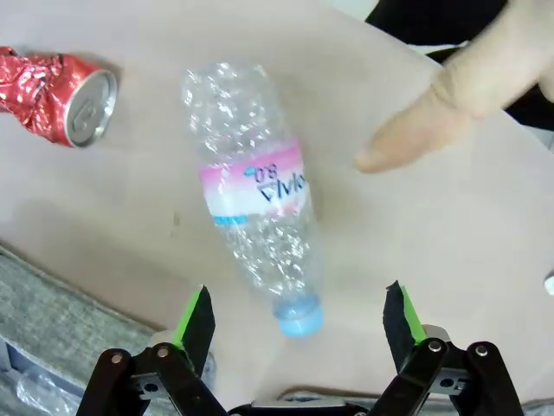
How far is pixel (315, 185) located from the pink-labelled bottle seen at (255, 217) in millimeters?
58 millimeters.
Give an estimate of the distance between pixel (284, 391) and pixel (368, 276). In millimeters, please.
138 millimeters.
What's the camera-distance offset of pixel (381, 219) beyond the pink-labelled bottle seen at (255, 217) in millimeters?
49 millimeters.
Pixel (315, 185) is how far from the camera in millimeters?
203 millimeters.
How far do you reckon pixel (381, 219) is from pixel (170, 231) in millimeters?
147 millimeters.
